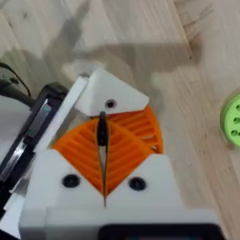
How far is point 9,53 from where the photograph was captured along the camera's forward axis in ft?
1.184

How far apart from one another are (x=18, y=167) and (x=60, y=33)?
0.232 meters

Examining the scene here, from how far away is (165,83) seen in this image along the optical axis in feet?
1.229

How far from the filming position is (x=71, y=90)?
0.608ft

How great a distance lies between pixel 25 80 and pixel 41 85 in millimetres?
28

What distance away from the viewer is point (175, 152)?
1.325ft

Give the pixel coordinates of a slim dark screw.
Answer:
(102, 130)

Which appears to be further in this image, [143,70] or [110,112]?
[143,70]

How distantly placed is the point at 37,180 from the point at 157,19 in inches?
12.07

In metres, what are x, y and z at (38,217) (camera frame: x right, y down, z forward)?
(-0.033, 0.040, 0.098)

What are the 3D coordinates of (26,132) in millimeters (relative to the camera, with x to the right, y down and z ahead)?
(-74, 10, 187)

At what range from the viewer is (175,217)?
100mm

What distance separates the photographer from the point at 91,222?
94 millimetres

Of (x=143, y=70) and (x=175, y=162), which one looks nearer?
(x=143, y=70)

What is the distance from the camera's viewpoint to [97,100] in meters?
0.197

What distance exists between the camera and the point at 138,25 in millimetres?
353

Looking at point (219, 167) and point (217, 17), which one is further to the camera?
point (219, 167)

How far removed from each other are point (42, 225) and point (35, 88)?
31.2 cm
